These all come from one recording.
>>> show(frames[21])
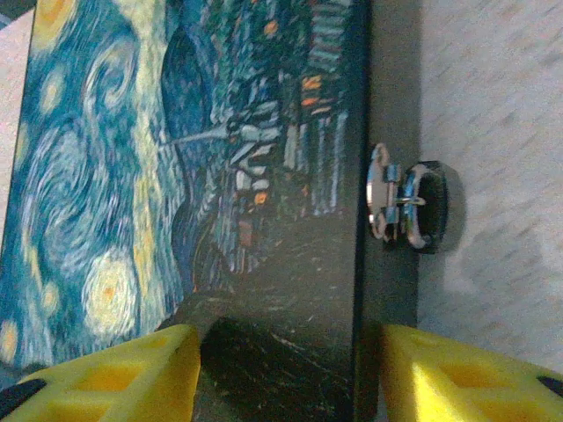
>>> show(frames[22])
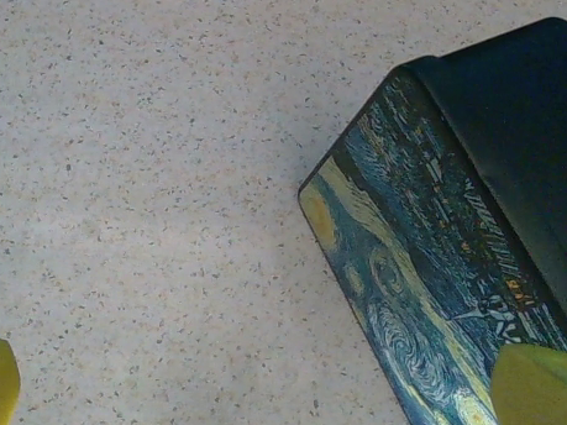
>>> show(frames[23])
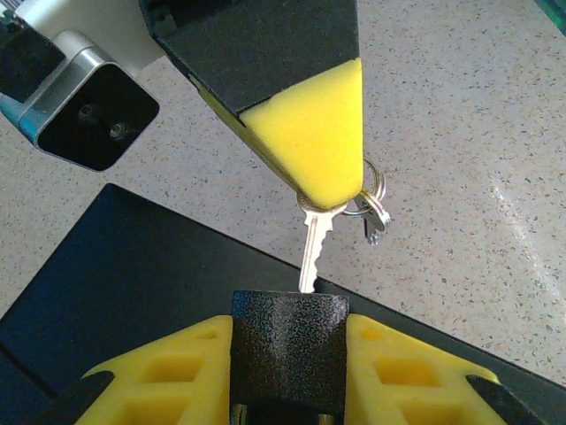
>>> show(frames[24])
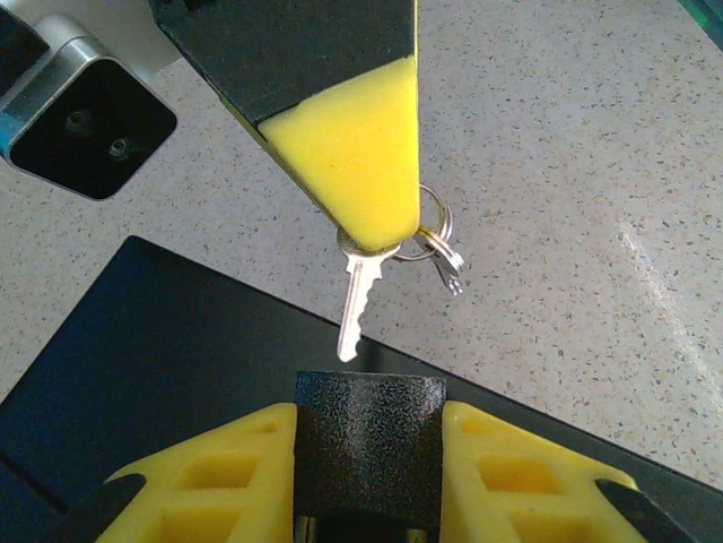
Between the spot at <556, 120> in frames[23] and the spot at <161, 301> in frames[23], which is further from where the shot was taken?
the spot at <556, 120> in frames[23]

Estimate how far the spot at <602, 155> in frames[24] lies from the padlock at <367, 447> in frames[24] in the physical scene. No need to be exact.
0.31 meters

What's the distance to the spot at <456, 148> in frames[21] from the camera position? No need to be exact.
0.15 meters

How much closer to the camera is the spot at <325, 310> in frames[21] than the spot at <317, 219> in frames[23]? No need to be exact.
0.02 meters

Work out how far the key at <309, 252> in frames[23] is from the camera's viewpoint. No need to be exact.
0.10 meters

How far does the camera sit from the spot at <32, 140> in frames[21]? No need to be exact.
0.17 meters

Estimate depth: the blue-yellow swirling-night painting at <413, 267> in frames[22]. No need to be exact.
0.25 meters

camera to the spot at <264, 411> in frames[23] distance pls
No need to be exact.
0.08 meters

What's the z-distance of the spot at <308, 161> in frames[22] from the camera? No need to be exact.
0.37 meters

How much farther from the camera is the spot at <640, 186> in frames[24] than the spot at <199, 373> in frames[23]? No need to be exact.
0.23 meters

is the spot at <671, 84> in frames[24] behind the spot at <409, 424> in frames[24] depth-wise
yes

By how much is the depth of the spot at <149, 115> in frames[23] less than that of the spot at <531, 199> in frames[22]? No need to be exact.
0.03 meters

